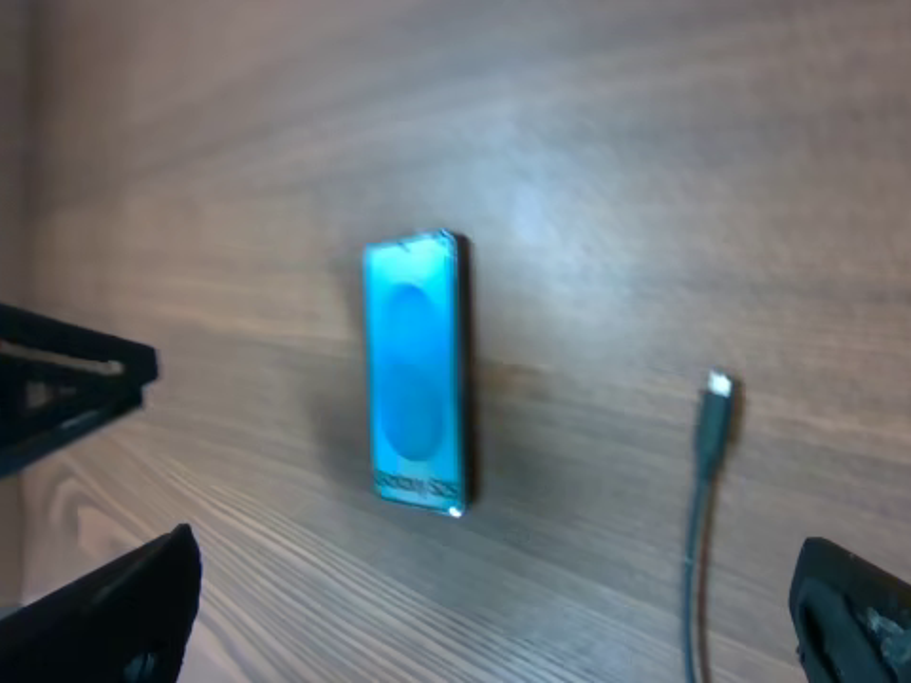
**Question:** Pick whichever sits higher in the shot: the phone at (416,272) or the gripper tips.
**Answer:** the phone at (416,272)

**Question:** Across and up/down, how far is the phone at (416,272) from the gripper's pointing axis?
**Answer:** 4.4 cm to the left and 3.2 cm down

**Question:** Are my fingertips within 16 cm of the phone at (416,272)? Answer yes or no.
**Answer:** no

